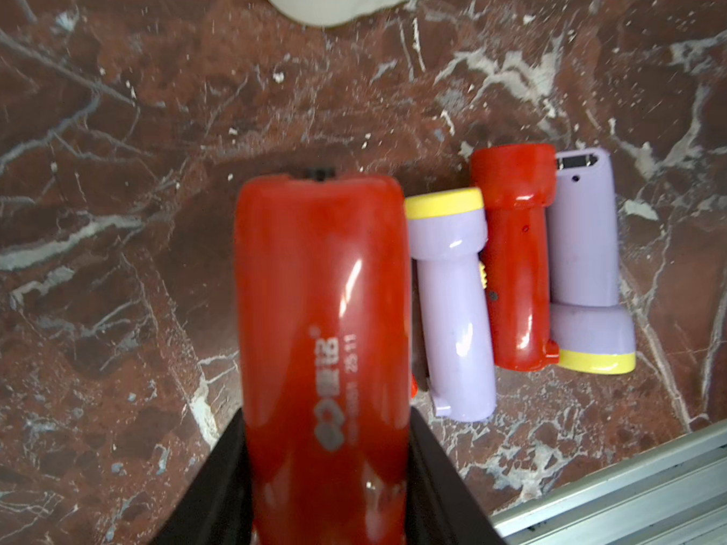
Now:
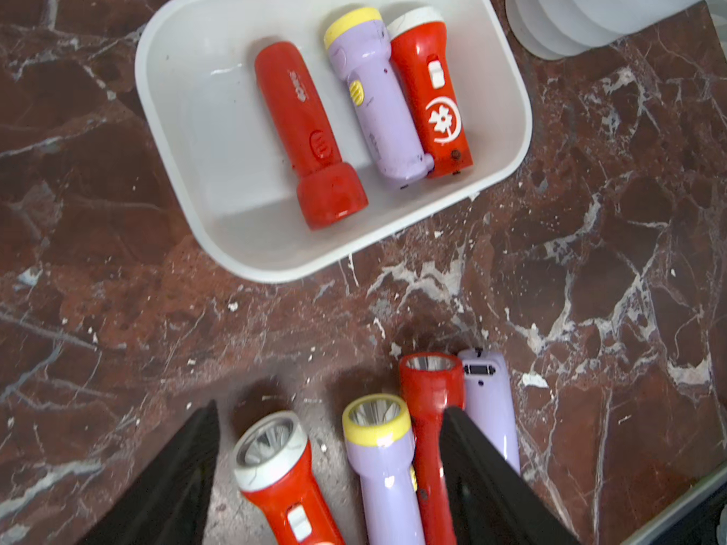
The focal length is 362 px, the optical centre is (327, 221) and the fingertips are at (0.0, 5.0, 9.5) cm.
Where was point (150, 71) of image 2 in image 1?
out of view
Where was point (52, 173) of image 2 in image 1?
out of view
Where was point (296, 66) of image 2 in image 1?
out of view
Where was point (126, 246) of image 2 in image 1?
out of view
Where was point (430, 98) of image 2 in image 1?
out of view
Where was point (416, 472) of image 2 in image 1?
[486, 269]
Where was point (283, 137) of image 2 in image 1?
out of view
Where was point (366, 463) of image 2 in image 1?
[427, 240]
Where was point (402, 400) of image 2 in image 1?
[475, 186]
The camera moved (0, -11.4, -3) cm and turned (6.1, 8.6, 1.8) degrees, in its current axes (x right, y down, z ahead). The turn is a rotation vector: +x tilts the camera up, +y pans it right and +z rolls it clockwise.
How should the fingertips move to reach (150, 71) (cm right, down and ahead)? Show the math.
Match in image 1: out of view, so can't triangulate
Depth by eye ≈ 19.9 cm
Right of the camera ≈ -9.8 cm
Down from the camera ≈ -7.8 cm
From the fingertips = (right, down, depth) − fingertips = (-9.8, -7.8, 19.9) − (0.0, 5.0, 9.5) = (-9.8, -12.8, 10.4) cm
Between the fingers? no
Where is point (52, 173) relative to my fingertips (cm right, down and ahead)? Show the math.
Match in image 1: out of view, so can't triangulate
Depth by eye ≈ 23.2 cm
Right of the camera ≈ -17.7 cm
Down from the camera ≈ -2.9 cm
From the fingertips = (right, down, depth) − fingertips = (-17.7, -2.9, 23.2) − (0.0, 5.0, 9.5) = (-17.7, -7.9, 13.7) cm
Between the fingers? no
